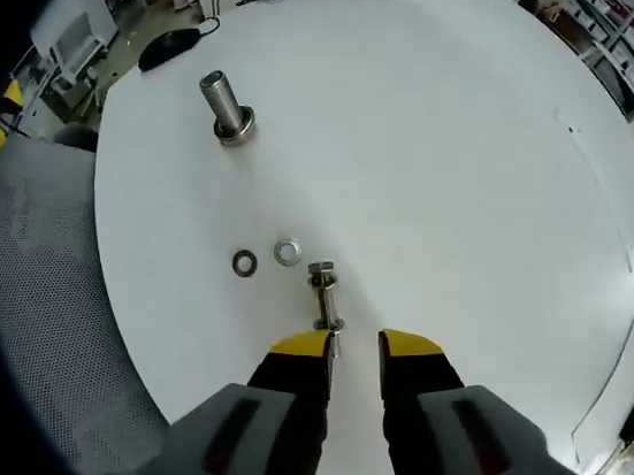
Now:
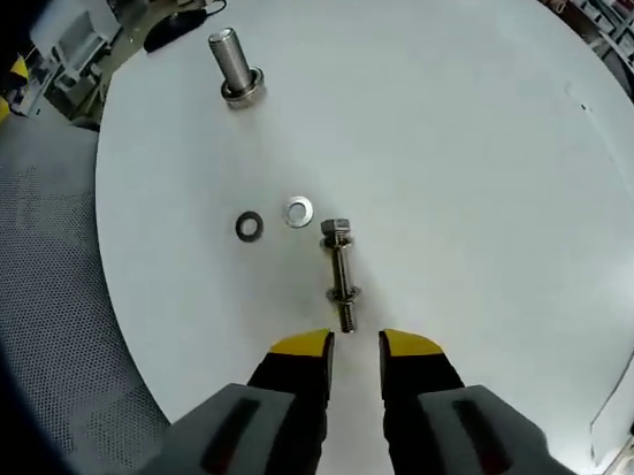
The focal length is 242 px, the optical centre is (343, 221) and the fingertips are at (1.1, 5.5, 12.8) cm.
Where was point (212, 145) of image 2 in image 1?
[207, 181]
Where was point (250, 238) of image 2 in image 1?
[245, 274]
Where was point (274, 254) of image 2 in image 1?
[267, 289]
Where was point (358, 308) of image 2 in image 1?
[343, 337]
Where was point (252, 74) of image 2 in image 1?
[243, 112]
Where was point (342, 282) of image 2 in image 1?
[327, 315]
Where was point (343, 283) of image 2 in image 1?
[328, 316]
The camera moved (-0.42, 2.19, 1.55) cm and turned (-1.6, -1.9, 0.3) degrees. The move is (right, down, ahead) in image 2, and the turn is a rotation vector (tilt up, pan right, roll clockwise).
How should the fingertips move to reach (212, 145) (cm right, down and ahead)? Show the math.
Match in image 1: (207, 181)
Lens distortion: too large to triangulate
Depth by eye: about 16.5 cm
Right of the camera: about -10.4 cm
Down from the camera: about -6.1 cm
Offset = (right, down, depth) - fingertips = (-10.4, -6.1, 16.5) - (1.1, 5.5, 12.8) = (-11.5, -11.6, 3.7) cm
Would closing now pinch that exact spot? no
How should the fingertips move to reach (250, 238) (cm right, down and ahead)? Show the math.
Match in image 1: (245, 274)
Lens distortion: too large to triangulate
Depth by eye: about 14.7 cm
Right of the camera: about -6.0 cm
Down from the camera: about 1.1 cm
Offset = (right, down, depth) - fingertips = (-6.0, 1.1, 14.7) - (1.1, 5.5, 12.8) = (-7.1, -4.4, 1.9) cm
Would closing now pinch that exact spot? no
